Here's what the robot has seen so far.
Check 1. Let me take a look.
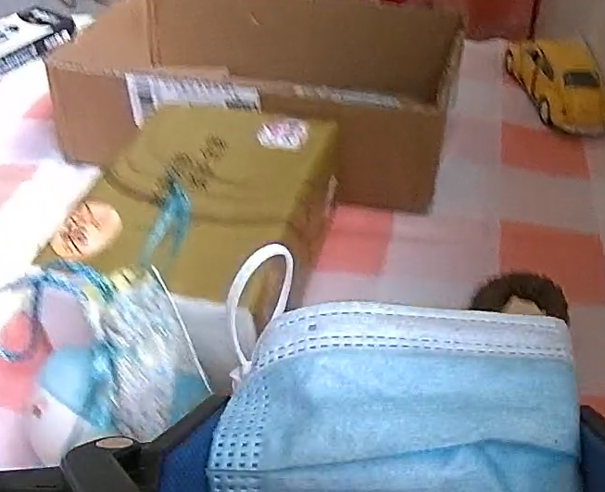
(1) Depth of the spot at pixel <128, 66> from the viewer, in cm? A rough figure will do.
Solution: 46
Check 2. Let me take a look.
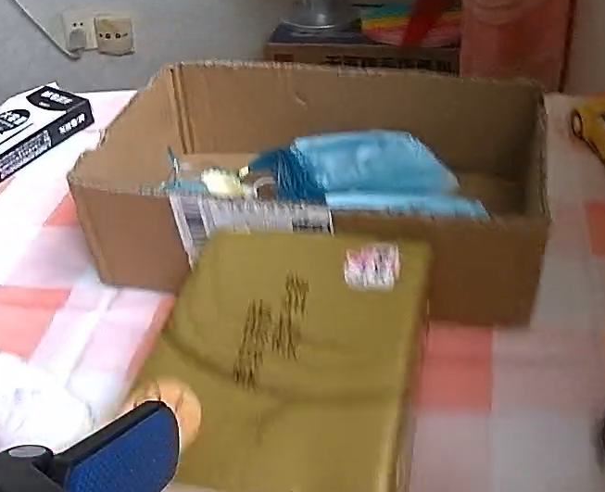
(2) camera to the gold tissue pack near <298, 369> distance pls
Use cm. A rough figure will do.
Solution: 23
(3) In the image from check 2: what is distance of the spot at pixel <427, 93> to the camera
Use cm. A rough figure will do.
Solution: 39
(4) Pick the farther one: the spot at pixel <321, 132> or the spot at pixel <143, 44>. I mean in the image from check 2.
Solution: spot at pixel <143, 44>
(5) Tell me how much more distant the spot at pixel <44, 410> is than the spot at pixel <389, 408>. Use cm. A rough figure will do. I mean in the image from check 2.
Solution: 5
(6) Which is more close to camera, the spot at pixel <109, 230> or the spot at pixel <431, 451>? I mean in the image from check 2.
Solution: spot at pixel <431, 451>
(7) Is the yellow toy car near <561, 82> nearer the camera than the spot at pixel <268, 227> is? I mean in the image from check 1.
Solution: no
